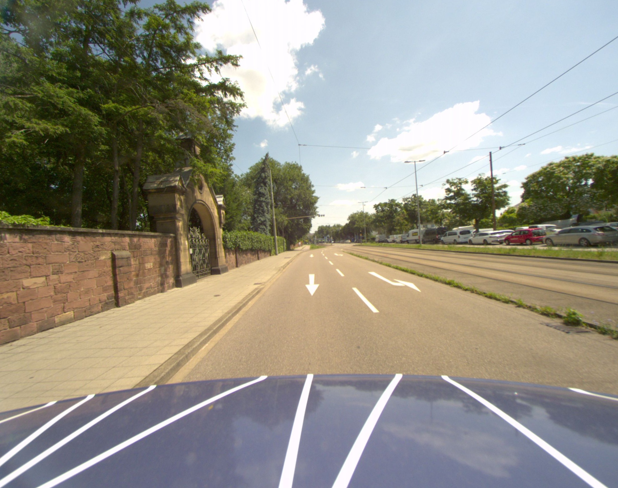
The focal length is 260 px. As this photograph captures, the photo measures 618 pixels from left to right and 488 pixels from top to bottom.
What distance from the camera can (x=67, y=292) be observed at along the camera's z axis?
5329 mm

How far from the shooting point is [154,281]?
27.0 ft

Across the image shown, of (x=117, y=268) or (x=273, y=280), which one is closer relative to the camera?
(x=117, y=268)

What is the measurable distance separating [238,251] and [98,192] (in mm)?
13077

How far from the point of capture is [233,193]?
16.9 meters

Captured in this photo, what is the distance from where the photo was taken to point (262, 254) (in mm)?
25580

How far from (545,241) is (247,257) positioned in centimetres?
2440

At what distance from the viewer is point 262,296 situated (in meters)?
8.35

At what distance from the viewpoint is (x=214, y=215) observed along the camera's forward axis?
13501mm

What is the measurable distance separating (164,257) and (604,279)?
44.5ft

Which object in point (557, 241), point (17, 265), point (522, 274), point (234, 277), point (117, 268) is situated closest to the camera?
point (17, 265)

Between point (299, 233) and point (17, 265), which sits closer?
point (17, 265)

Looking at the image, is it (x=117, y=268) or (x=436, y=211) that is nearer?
(x=117, y=268)

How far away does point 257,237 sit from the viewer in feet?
70.3

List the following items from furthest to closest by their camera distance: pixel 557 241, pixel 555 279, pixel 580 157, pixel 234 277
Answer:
1. pixel 580 157
2. pixel 557 241
3. pixel 234 277
4. pixel 555 279

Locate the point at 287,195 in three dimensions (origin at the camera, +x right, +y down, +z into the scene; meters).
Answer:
(-3.91, -8.66, 46.38)

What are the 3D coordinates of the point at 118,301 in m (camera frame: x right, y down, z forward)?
(-4.74, 1.43, 6.52)

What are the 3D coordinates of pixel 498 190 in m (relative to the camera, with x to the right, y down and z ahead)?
(23.25, -6.57, 32.01)

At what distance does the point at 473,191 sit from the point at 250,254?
34145 millimetres

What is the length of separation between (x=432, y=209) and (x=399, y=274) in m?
37.8

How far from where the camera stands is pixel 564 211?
43.8 meters

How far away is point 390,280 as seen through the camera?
10242 millimetres

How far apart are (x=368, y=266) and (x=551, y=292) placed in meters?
9.24
